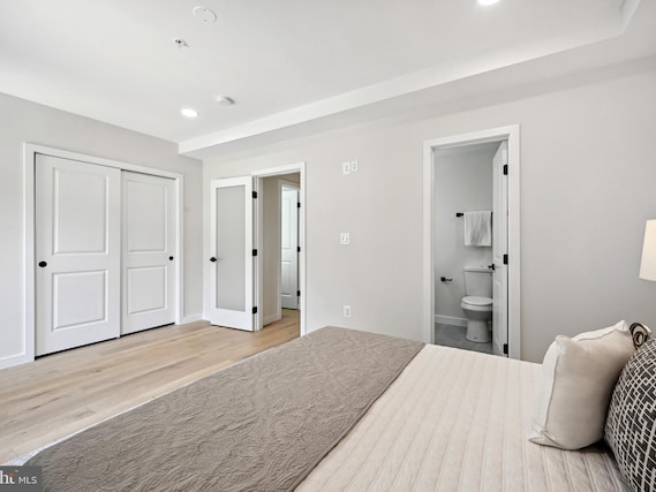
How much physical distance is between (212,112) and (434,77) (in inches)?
86.2

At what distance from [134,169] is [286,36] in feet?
8.96

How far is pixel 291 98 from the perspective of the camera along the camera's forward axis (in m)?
2.89

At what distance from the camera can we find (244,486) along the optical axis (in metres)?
0.71

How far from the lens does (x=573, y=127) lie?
2.20 meters

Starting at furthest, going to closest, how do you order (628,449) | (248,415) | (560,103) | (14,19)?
(560,103) > (14,19) > (248,415) > (628,449)

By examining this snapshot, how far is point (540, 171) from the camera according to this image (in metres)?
2.31

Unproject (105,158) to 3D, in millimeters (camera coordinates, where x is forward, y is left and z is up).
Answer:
(3497, 2496, 983)

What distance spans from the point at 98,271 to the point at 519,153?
4282 millimetres

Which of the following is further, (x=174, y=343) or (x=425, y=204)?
(x=174, y=343)

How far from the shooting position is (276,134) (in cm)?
340

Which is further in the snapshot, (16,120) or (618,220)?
(16,120)

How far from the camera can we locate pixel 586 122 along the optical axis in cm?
216

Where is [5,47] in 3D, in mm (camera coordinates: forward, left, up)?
(2145, 2214, 1360)

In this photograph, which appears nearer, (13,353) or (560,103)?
(560,103)

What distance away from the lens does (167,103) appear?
3.00 meters

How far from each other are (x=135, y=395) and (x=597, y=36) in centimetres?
386

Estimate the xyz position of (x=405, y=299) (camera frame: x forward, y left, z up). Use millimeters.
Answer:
(2897, -726, -498)

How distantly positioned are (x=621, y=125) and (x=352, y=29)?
191 centimetres

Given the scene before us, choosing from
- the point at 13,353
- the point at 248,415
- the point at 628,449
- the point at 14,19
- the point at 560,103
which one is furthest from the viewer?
the point at 13,353

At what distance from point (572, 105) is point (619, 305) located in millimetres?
1439

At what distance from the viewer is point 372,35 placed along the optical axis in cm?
199

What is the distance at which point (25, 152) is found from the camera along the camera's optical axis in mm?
2920
